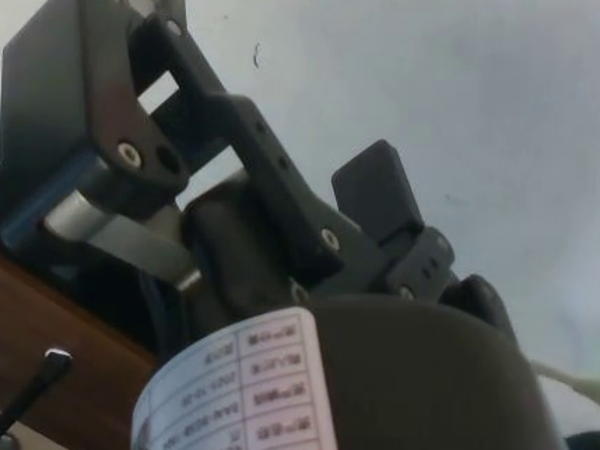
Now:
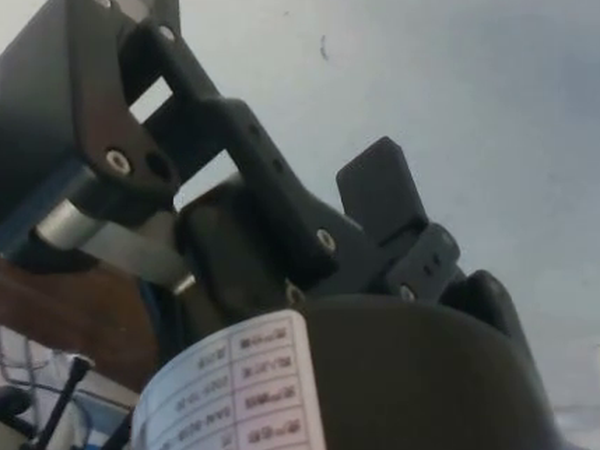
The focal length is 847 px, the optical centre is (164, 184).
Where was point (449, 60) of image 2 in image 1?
[373, 78]
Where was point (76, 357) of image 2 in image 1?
out of view
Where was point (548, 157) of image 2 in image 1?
[448, 179]
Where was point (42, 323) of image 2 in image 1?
out of view
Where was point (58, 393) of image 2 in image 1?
out of view
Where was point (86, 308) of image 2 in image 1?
out of view
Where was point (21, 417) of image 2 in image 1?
out of view
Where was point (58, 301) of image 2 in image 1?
out of view
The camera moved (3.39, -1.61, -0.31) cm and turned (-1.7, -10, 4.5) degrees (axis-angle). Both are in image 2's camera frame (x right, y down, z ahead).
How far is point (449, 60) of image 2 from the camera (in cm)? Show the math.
Same point in image 1: (373, 78)
Lens distortion: small
Without the rotation = (373, 78) rotated by (1.7, 10, -4.5) degrees = (529, 22)
Parallax in x = 529 − 449 = 80 px
Pixels from centre = 529 − 164 = 365 px
Depth = (focal length × move right − pixels from centre × move ahead) ÷ parallax = (847 × 3.39 − 365 × (-0.31)) ÷ 80 = (2871.33 − (-113.15)) ÷ 80 = 2984.48 ÷ 80 = 37.3 cm
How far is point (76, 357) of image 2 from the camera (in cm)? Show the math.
Same point in image 1: out of view, so can't triangulate
Estimated depth ≈ 109.3 cm
